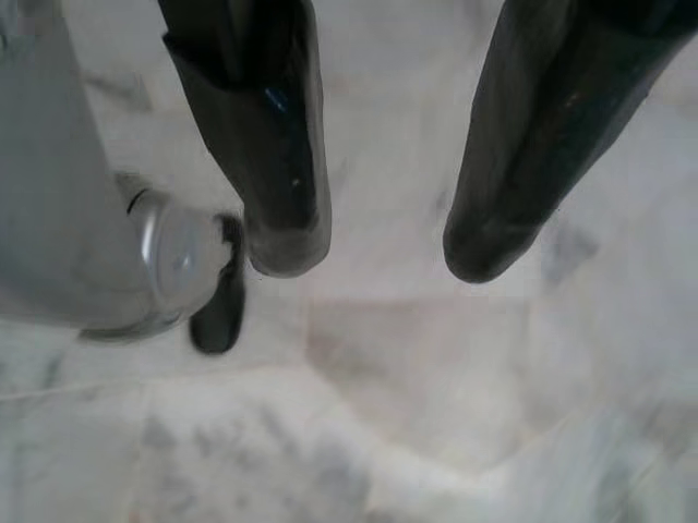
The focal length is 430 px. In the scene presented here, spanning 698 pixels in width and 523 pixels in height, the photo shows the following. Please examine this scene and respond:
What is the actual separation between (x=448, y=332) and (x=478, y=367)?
0.219 feet

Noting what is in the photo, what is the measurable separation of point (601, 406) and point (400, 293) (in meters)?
0.351

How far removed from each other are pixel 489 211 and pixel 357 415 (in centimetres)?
56.4

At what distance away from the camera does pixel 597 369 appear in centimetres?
64.6

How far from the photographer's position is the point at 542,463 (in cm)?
62.0

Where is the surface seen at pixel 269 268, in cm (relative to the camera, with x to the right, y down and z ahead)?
(-1.8, 0.0, 9.6)

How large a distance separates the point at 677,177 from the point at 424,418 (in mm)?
630

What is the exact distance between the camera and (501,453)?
61.4 cm

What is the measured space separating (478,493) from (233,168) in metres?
0.667

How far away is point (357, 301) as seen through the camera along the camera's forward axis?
611 mm

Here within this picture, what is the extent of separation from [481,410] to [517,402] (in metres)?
0.056

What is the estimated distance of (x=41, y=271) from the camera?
0.535 feet

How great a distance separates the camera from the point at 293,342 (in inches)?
23.47

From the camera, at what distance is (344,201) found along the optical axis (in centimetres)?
62.2

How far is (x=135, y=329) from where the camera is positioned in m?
0.252

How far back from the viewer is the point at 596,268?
670 mm

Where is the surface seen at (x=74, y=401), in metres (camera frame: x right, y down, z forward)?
(-0.362, 0.175, 0.558)

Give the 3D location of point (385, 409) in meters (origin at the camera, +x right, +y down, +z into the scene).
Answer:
(0.049, 0.199, 0.602)
